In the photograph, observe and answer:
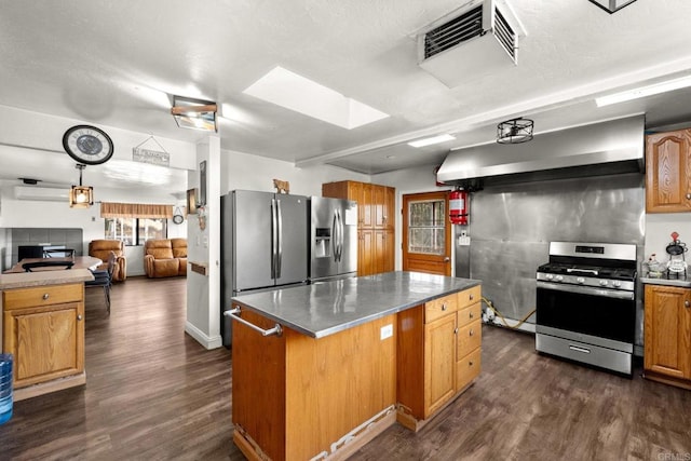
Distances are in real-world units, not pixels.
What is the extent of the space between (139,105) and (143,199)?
762cm

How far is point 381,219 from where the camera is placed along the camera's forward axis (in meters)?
5.34

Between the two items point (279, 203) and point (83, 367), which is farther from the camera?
point (279, 203)

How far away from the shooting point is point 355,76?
2.25 meters

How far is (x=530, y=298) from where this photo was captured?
406 cm

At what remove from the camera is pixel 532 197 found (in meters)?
4.03

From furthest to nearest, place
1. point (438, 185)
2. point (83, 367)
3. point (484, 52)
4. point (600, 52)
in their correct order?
point (438, 185) > point (83, 367) > point (600, 52) > point (484, 52)

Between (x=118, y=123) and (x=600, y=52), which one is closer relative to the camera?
(x=600, y=52)

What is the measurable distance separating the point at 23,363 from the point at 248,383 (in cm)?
209

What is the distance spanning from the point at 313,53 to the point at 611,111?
9.01 ft

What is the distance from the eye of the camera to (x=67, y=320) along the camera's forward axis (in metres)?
2.64

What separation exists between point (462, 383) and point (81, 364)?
10.6ft

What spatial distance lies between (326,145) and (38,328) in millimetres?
3306

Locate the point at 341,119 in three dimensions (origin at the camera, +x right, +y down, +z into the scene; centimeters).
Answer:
(-4, -117, 327)

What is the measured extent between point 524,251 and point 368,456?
334 cm

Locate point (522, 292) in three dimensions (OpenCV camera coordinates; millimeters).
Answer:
(2344, 817, 4133)

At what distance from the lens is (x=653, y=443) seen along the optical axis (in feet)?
6.50

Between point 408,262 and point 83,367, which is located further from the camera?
point 408,262

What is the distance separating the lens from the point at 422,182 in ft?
17.1

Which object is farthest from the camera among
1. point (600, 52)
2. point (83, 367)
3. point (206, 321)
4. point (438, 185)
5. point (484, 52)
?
point (438, 185)

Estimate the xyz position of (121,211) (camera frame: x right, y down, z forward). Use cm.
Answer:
(-625, -54, 868)

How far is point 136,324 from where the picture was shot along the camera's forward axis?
4.47 m

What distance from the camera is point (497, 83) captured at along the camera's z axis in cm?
236
